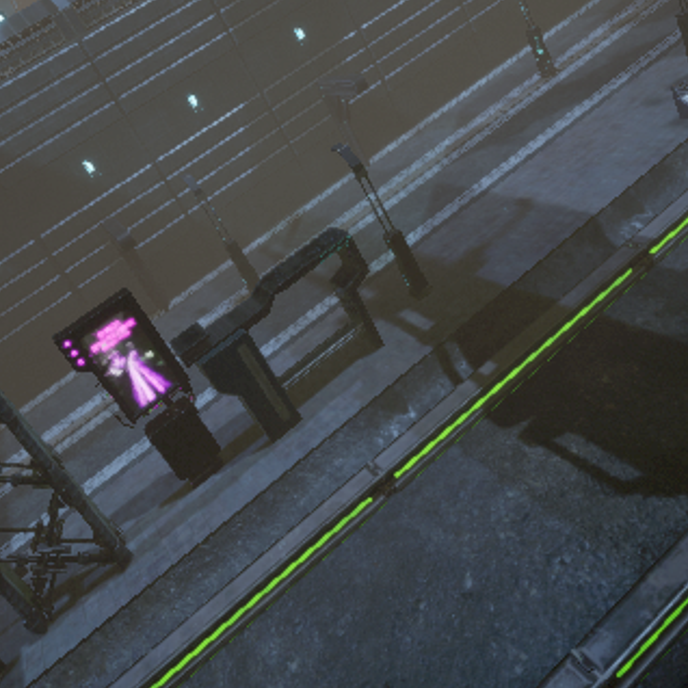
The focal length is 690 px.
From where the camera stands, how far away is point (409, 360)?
2091 cm

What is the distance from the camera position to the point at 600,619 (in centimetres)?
1392

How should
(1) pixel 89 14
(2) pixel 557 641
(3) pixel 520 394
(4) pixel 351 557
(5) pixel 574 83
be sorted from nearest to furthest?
(2) pixel 557 641 → (4) pixel 351 557 → (3) pixel 520 394 → (1) pixel 89 14 → (5) pixel 574 83

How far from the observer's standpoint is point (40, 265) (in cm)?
2818

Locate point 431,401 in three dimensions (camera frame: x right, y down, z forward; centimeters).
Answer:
(233, 139, 2052)

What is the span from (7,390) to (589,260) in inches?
936

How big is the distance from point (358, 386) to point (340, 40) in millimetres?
18937

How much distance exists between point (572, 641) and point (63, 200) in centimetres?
2374

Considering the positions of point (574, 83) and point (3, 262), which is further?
point (574, 83)

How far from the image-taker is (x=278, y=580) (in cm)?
1823

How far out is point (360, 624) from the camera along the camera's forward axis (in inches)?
659

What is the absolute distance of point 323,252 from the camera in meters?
19.9

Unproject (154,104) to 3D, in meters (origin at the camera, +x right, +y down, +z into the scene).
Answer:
(-8.35, -10.53, 28.38)

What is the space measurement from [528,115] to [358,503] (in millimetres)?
19491

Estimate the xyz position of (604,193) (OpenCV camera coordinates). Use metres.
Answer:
(8.36, -5.06, 23.01)

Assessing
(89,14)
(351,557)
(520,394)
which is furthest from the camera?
(89,14)

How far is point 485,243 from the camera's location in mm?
23838

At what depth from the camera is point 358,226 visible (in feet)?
95.5

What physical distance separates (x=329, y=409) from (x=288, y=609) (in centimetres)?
530

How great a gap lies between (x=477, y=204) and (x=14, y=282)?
1913cm

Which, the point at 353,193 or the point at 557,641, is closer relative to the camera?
the point at 557,641

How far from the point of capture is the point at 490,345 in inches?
831

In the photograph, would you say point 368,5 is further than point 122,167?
Yes
